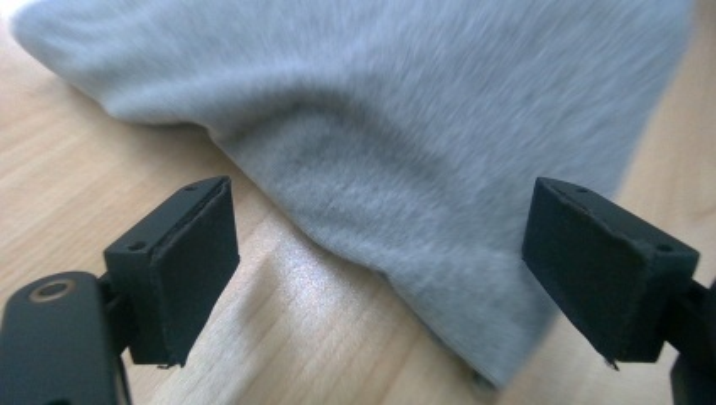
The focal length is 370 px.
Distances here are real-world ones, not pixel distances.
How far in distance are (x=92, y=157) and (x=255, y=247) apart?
0.076 meters

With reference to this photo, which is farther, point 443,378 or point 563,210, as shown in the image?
point 443,378

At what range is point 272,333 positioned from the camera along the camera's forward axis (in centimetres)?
11.2

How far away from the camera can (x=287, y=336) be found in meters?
0.111

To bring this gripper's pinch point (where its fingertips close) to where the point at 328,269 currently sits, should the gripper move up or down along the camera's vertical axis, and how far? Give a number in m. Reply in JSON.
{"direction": "down", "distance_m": 0.020}

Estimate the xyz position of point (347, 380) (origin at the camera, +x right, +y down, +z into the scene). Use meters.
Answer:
(-0.003, 0.052, 0.106)

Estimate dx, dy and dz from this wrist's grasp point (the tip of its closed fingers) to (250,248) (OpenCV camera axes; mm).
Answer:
(-46, 14, 12)

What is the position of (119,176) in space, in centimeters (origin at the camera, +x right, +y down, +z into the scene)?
(-8.9, -1.0, 13.5)

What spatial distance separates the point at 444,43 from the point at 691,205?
11.1 cm

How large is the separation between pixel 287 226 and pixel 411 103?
0.196 ft

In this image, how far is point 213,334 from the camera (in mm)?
111

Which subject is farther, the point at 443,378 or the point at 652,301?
the point at 443,378

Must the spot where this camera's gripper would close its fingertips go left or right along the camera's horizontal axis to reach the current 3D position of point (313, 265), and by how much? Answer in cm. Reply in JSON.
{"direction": "left", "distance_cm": 2.5}

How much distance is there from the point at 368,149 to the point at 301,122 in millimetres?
21

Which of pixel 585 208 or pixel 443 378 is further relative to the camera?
pixel 443 378

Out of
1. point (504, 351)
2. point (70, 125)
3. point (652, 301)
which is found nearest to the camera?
point (652, 301)

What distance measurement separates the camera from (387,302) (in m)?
0.116

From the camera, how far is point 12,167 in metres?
0.137

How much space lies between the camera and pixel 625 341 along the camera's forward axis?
0.222 feet

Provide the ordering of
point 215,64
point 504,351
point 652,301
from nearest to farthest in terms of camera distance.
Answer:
point 652,301 → point 504,351 → point 215,64

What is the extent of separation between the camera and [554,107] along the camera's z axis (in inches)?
3.84

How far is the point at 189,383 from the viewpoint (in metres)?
0.106

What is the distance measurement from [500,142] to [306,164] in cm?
5.3

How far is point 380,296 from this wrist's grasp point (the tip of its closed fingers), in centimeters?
2.8

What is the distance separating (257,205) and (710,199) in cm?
16.3

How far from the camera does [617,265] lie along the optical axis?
0.069 meters

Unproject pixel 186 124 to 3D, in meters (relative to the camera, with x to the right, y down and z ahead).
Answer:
(-0.068, -0.031, 0.146)
